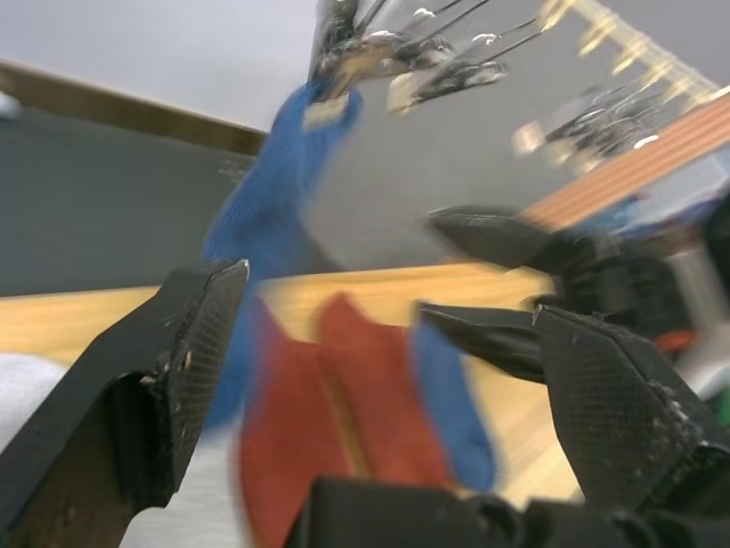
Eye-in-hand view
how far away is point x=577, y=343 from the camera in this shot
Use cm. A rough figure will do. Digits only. 9
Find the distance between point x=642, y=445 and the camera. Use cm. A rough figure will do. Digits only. 7
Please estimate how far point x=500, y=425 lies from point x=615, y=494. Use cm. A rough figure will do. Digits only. 35
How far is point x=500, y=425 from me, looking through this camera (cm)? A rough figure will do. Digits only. 40
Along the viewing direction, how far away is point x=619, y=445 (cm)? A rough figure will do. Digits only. 7
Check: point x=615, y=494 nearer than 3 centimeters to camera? no
